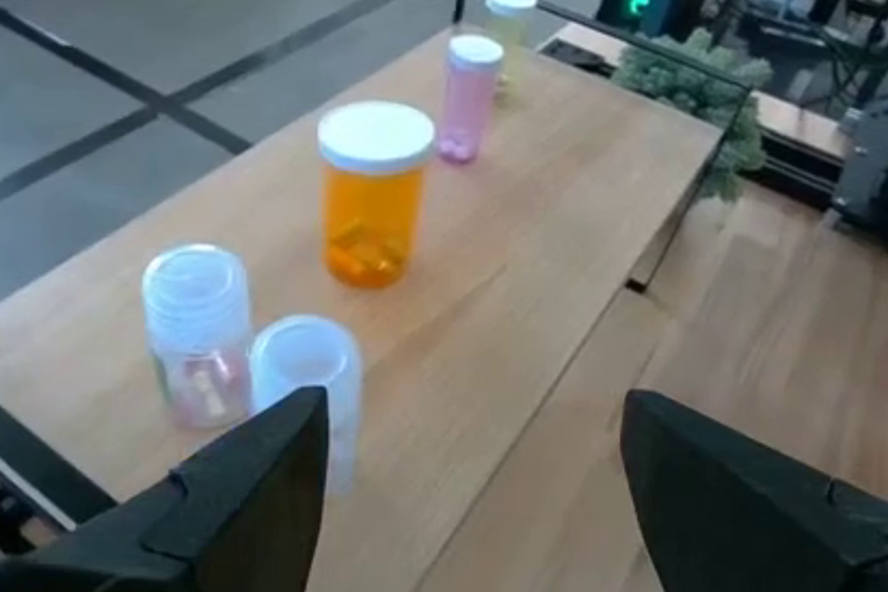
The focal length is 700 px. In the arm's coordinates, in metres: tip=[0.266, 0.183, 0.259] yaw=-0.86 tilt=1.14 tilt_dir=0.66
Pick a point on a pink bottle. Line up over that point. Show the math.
Pink bottle: at (476, 55)
Where the gripper would land: below the picture
Gap right in the picture ≈ 0.021 m
Gap up in the picture ≈ 0.265 m
Picture right, in the arm's axes = (cos(yaw), sin(yaw)) = (cos(-0.86), sin(-0.86)) = (0.652, -0.758)
Picture up, in the arm's axes = (-sin(yaw), cos(yaw)) = (0.758, 0.652)
Move = gap right · picture right + gap up · picture up = 0.021 · (0.652, -0.758) + 0.265 · (0.758, 0.652) = (0.215, 0.157) m
Goal = tip + move = (0.266, 0.183) + (0.215, 0.157) = (0.481, 0.340) m
Distance to move = √(0.215² + 0.157²) = 0.266 m
Already lined up (within 0.02 m)? 0.266 ≥ 0.02, so no
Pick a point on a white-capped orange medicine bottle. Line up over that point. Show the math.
White-capped orange medicine bottle: at (374, 135)
Where the gripper would land: below the picture
Gap right in the picture ≈ -0.024 m
Gap up in the picture ≈ 0.175 m
Picture right, in the arm's axes = (cos(yaw), sin(yaw)) = (cos(-0.86), sin(-0.86)) = (0.652, -0.758)
Picture up, in the arm's axes = (-sin(yaw), cos(yaw)) = (0.758, 0.652)
Move = gap right · picture right + gap up · picture up = -0.024 · (0.652, -0.758) + 0.175 · (0.758, 0.652) = (0.117, 0.132) m
Goal = tip + move = (0.266, 0.183) + (0.117, 0.132) = (0.383, 0.315) m
Distance to move = √(0.117² + 0.132²) = 0.176 m
Already lined up (within 0.02 m)? 0.176 ≥ 0.02, so no
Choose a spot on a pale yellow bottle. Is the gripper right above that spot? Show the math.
Pale yellow bottle: at (510, 3)
Where the gripper would land: below the picture
Gap right in the picture ≈ 0.044 m
Gap up in the picture ≈ 0.337 m
Picture right, in the arm's axes = (cos(yaw), sin(yaw)) = (cos(-0.86), sin(-0.86)) = (0.652, -0.758)
Picture up, in the arm's axes = (-sin(yaw), cos(yaw)) = (0.758, 0.652)
Move = gap right · picture right + gap up · picture up = 0.044 · (0.652, -0.758) + 0.337 · (0.758, 0.652) = (0.284, 0.186) m
Goal = tip + move = (0.266, 0.183) + (0.284, 0.186) = (0.550, 0.369) m
Distance to move = √(0.284² + 0.186²) = 0.339 m
Lined up (within 0.02 m)? 0.339 ≥ 0.02, so no
